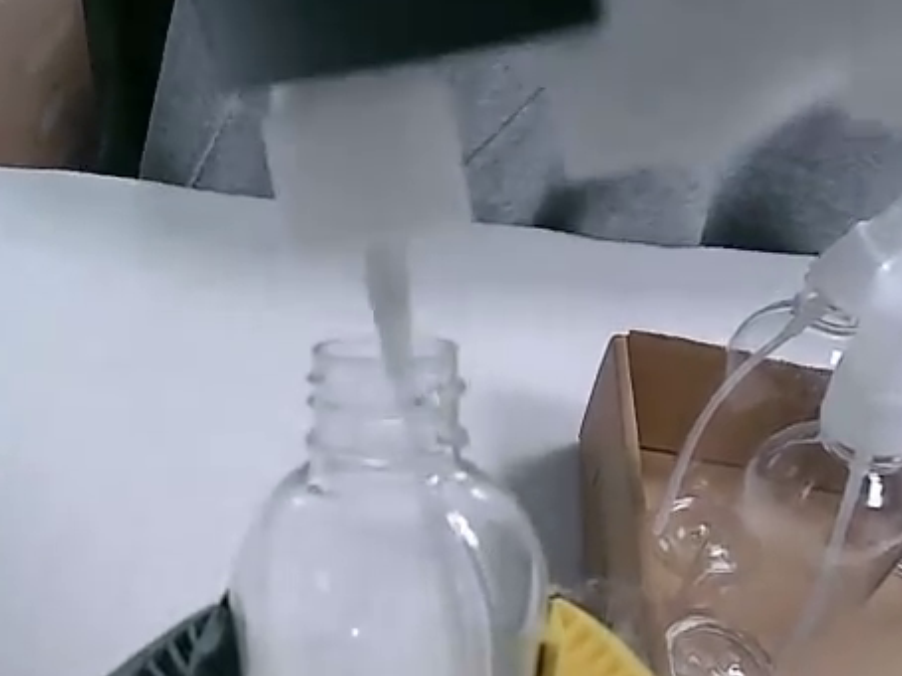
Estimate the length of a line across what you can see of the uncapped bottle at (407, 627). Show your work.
Real span ≈ 3.9 cm
Endpoints: (239, 627), (537, 627)
Apparent span = 537 - 239 = 298 px
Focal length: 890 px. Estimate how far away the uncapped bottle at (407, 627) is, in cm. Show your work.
Distance = focal length × real span / apparent span = 890 × 3.9 / 298 = 11.6 cm
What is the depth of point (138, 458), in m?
0.324
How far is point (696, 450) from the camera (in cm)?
33.0
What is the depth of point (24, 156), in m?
1.044
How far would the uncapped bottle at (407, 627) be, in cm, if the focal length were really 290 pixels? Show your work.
Distance = focal length × real span / apparent span = 290 × 3.9 / 298 = 3.8 cm
